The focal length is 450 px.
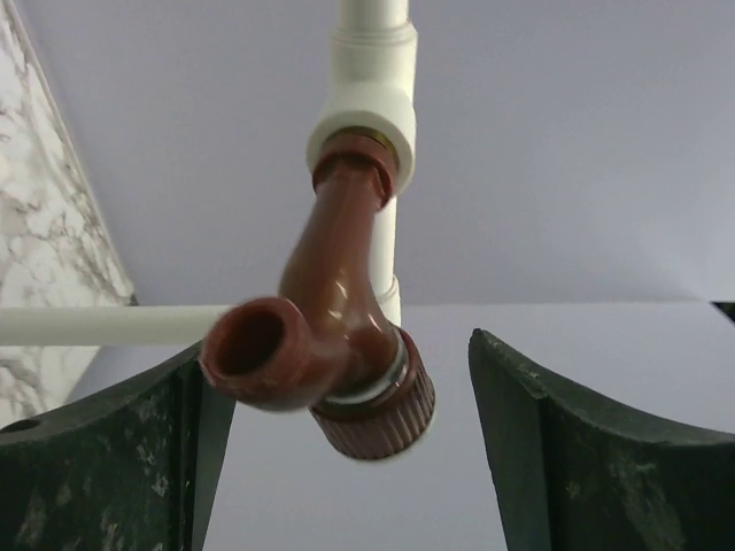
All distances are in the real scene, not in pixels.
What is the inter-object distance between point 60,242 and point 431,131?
0.476 m

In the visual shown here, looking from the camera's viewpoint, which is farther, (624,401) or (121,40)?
(624,401)

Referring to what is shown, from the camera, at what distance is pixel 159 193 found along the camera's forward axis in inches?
24.38

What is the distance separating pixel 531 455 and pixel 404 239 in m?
0.581

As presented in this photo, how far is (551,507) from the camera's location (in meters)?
0.078

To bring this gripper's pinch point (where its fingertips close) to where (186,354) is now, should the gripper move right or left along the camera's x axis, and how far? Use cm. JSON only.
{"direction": "left", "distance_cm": 4.1}

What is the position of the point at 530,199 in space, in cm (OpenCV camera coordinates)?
(22.0, -11.0, 62.2)

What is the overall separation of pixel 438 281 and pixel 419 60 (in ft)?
1.063

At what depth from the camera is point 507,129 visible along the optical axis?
56.4 cm

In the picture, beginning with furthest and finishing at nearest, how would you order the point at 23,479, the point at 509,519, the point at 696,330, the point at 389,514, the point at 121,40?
the point at 696,330 > the point at 121,40 > the point at 389,514 > the point at 509,519 > the point at 23,479

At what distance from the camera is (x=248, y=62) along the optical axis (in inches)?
20.61

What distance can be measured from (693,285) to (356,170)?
770 millimetres

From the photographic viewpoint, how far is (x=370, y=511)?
47.9 centimetres

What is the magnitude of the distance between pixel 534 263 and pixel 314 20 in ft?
1.483

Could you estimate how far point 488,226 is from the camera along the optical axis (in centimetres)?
64.9

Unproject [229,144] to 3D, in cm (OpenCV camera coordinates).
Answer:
(-18.4, -17.5, 58.1)

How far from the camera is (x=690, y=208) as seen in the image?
62.8 cm

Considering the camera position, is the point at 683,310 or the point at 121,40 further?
the point at 683,310

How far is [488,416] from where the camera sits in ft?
0.398

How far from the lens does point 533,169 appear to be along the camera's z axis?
59.6 cm

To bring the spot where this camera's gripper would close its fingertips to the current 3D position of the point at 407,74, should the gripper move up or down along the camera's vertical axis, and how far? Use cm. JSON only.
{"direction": "up", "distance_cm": 9.3}

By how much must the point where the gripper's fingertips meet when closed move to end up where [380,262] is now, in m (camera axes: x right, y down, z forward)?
(0.010, -0.027, 0.067)

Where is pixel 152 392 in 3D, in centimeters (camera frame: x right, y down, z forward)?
(-4.4, 2.3, 9.0)

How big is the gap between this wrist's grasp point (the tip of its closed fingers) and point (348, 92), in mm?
84

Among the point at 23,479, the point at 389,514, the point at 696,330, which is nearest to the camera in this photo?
the point at 23,479

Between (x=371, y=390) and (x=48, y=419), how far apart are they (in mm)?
69
